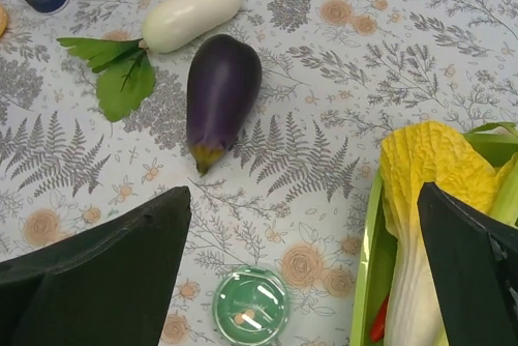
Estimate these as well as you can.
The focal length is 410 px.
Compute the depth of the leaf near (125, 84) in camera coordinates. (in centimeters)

It's 48.6 cm away.

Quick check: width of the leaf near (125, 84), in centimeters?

7.1 cm wide.

